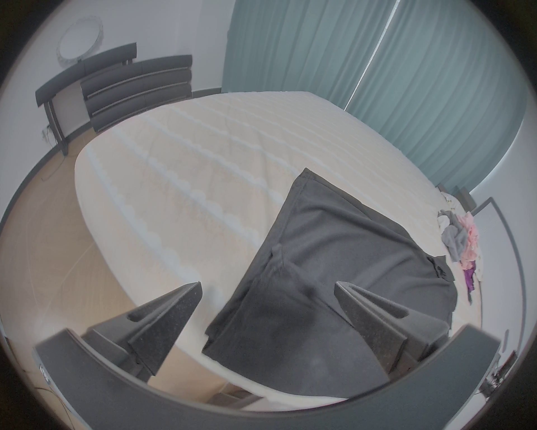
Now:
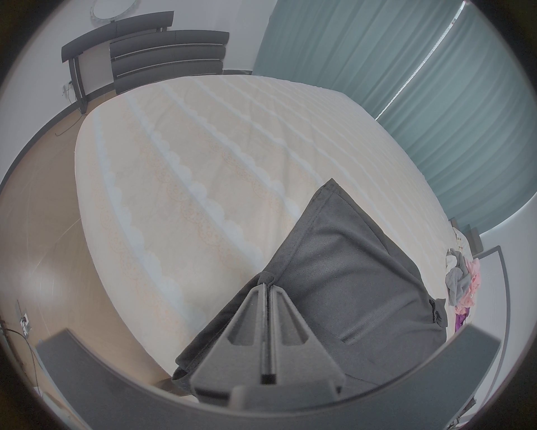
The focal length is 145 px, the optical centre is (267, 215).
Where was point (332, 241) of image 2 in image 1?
[315, 215]
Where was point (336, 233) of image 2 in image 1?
[317, 209]
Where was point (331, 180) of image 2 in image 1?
[306, 169]
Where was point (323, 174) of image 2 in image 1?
[298, 166]
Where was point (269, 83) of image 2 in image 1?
[238, 97]
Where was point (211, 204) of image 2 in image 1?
[210, 204]
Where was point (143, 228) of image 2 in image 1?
[158, 232]
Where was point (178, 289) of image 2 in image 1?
[195, 273]
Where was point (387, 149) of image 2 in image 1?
[357, 134]
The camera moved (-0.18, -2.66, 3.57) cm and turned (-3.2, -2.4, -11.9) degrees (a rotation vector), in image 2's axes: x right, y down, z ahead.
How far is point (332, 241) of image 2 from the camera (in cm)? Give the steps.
Same point in image 1: (315, 215)
Lens distortion: small
Without the rotation = (315, 215) rotated by (3.2, 2.4, 11.9) degrees = (322, 218)
Shift in y = 218 - 241 = -23 px
Pixels from centre = 218 - 215 = 3 px
Depth = (focal length × move down - pixels from centre × move ahead) / shift = (145 × (-2.66) - 3 × 3.57) / (-23) = (-385.7 - 10.71) / (-23) = -396.41 / (-23) = 17.2 cm
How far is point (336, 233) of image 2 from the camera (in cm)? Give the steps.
Same point in image 1: (317, 209)
Lens distortion: small
Without the rotation = (317, 209) rotated by (3.2, 2.4, 11.9) degrees = (325, 212)
Shift in y = 212 - 233 = -21 px
Pixels from centre = 212 - 215 = -3 px
Depth = (focal length × move down - pixels from centre × move ahead) / shift = (145 × (-2.66) - (-3) × 3.57) / (-21) = (-385.7 - (-10.71)) / (-21) = -374.99 / (-21) = 17.9 cm
